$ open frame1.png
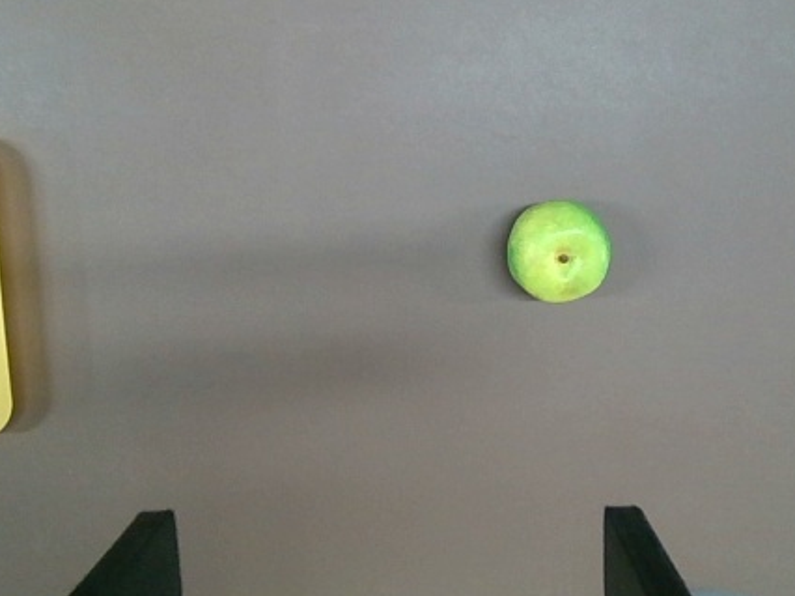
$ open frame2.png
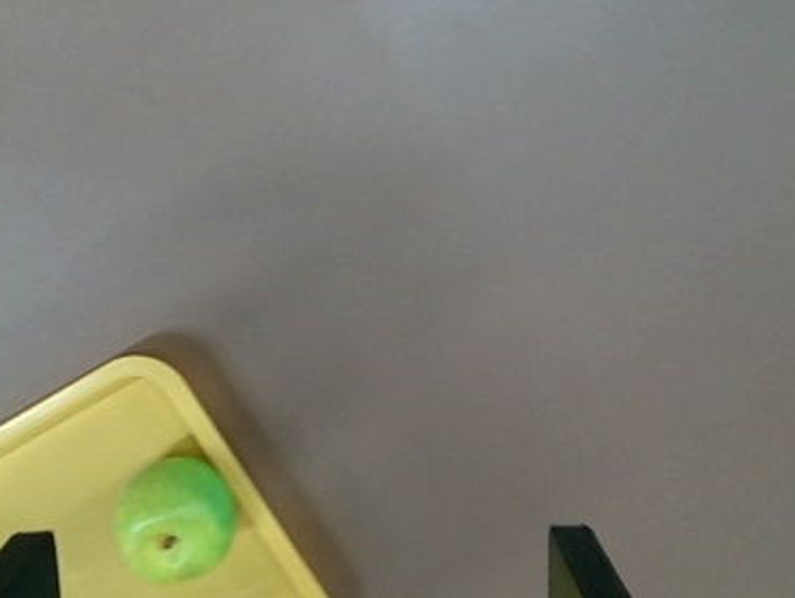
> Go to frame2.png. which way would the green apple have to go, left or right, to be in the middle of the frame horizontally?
right
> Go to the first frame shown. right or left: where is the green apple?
right
